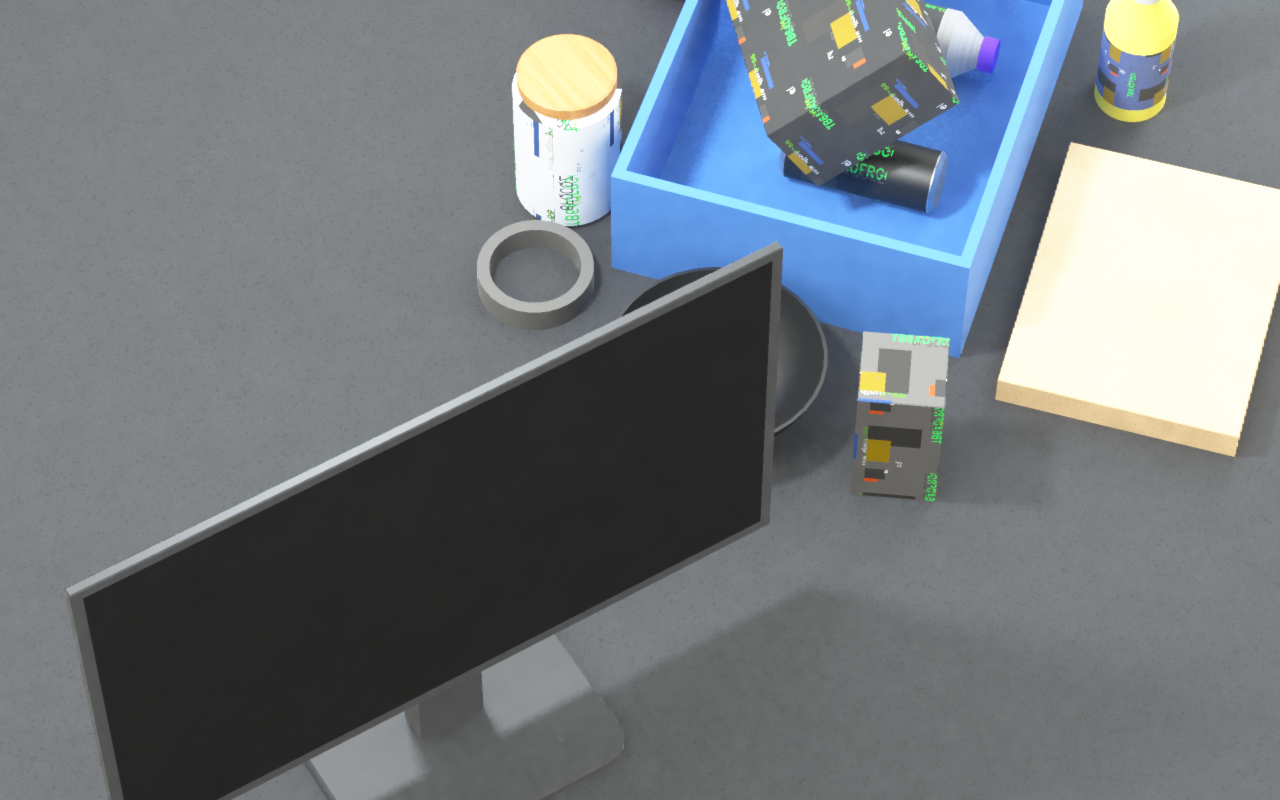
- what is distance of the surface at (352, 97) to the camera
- It's roughly 11.3 ft from the lens.
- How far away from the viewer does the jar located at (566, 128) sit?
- It's 10.7 ft away.
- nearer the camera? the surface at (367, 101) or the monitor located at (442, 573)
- The monitor located at (442, 573) is nearer the lens.
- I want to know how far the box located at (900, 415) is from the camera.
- The camera is 10.2 ft from the box located at (900, 415).
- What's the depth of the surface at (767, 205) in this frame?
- Approximately 11.1 ft.
